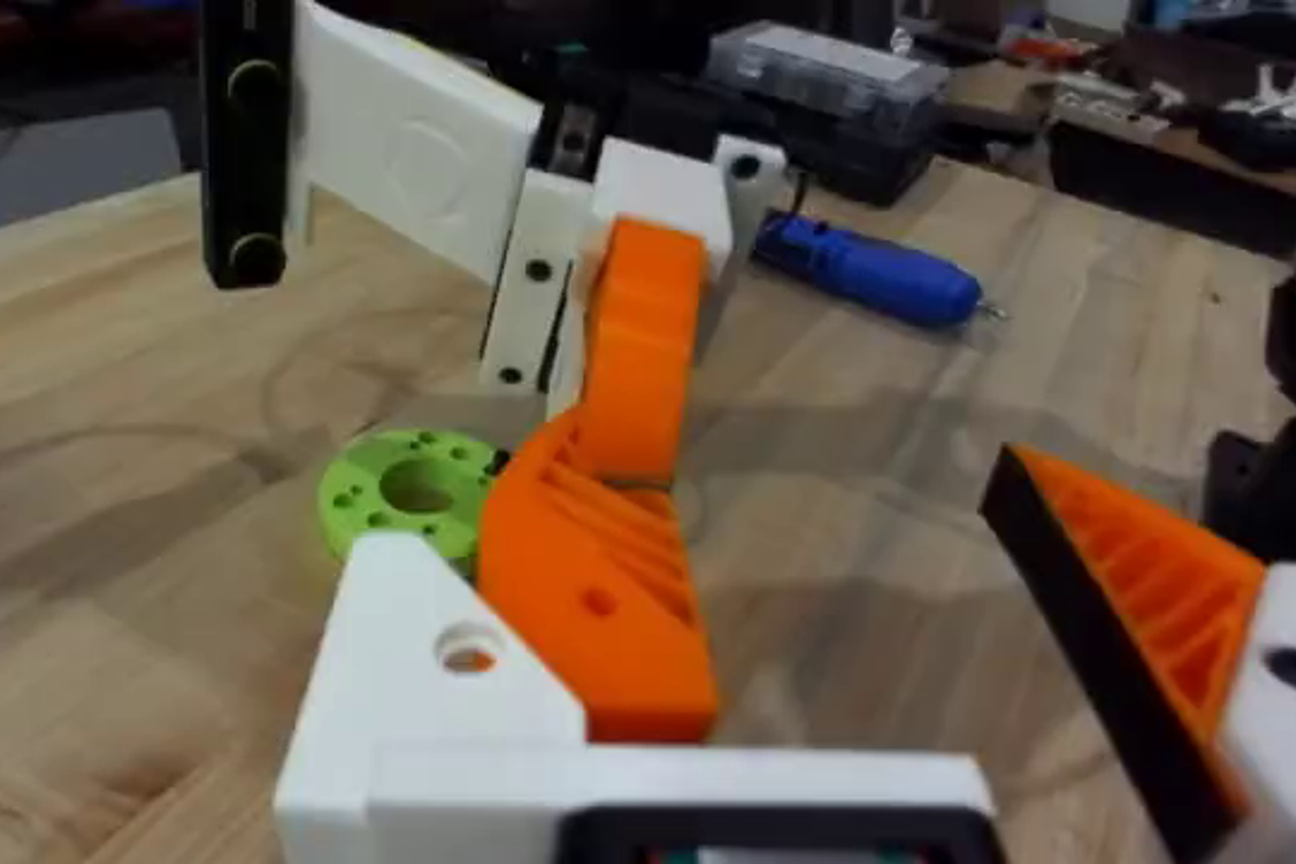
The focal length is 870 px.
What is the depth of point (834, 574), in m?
0.406
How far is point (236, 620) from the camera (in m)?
0.344
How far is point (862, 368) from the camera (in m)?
0.559
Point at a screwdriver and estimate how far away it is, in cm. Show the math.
Location: (858, 267)
Endpoints: (871, 309), (892, 245)
Span in pixels = √((892 - 871)² + (309 - 245)²) = 67 px
True span ≈ 4.5 cm
Depth = focal length · true span / span in pixels = 870 · 4.5 / 67 = 58.4 cm
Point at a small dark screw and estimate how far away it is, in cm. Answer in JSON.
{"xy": [1294, 663], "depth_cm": 11.0}
